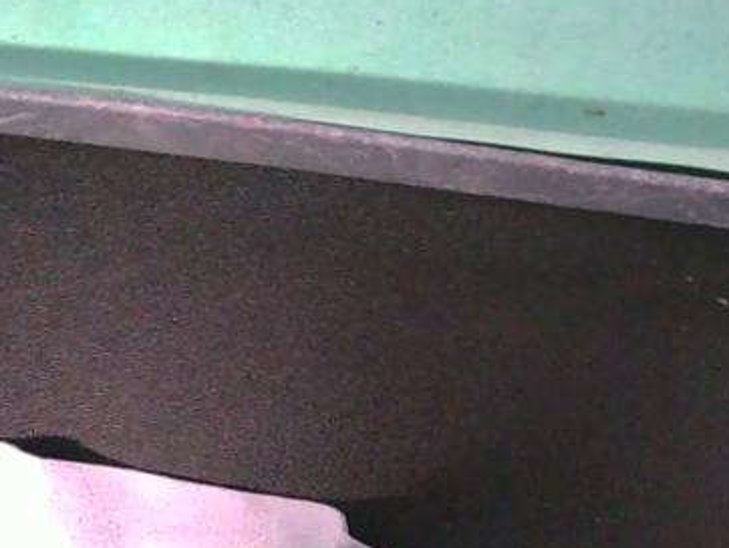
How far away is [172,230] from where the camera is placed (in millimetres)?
100

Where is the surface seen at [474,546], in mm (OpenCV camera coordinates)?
(13, 33, 94)

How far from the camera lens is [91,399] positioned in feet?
0.325

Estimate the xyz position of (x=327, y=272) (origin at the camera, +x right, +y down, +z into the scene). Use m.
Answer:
(-0.005, 0.000, 0.098)

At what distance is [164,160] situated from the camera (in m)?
0.101

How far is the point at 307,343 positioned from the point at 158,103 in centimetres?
3.3

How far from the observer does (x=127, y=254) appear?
0.329 ft

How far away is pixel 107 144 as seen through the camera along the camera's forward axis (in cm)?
9.7

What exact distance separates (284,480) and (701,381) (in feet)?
0.170

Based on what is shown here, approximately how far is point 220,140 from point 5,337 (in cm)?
4.0

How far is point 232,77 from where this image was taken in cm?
10.0

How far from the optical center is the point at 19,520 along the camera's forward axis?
3.83 inches

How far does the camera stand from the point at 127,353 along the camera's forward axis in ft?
0.326

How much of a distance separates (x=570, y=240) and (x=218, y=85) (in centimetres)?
4.8

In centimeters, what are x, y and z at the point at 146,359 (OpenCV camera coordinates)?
(-2.8, 1.1, 9.9)

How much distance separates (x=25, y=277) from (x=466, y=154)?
5.9 centimetres

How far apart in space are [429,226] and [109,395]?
4.6 cm

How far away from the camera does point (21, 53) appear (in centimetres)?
10.3
